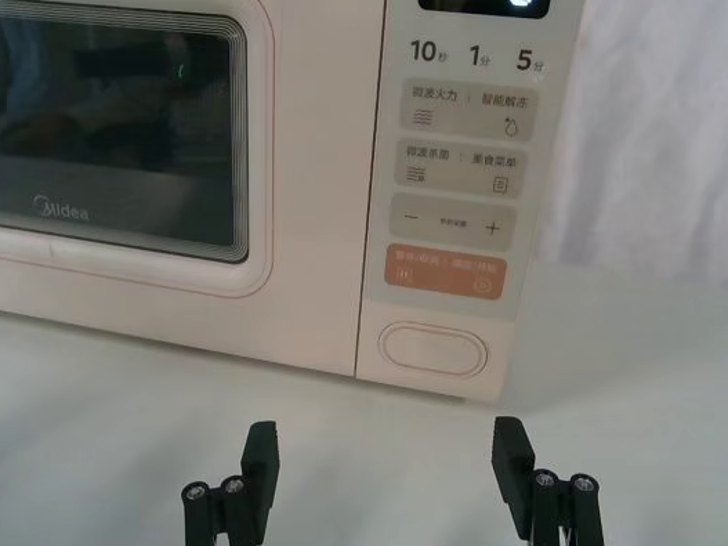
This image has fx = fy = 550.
(1) Let me check the distance from the surface at x=410, y=162 to the button near x=434, y=349.
[A] 102 millimeters
[B] 152 millimeters
[C] 228 millimeters
[D] 68 millimeters
Solution: [A]
(2) Nearer to camera: the surface at x=410, y=162, or the surface at x=348, y=361?
[A] the surface at x=348, y=361
[B] the surface at x=410, y=162
Solution: [B]
(3) Does the camera see the button near x=434, y=349 from a shorter distance than the surface at x=600, y=60?
[A] No
[B] Yes
Solution: [B]
(4) How far does the surface at x=107, y=296 lie from the point of view of this shot?
[A] 644 millimeters
[B] 325 millimeters
[C] 164 millimeters
Solution: [B]
(5) Could you figure out which of the surface at x=446, y=209 and the surface at x=4, y=354 is farther away?
[A] the surface at x=4, y=354
[B] the surface at x=446, y=209
Solution: [A]
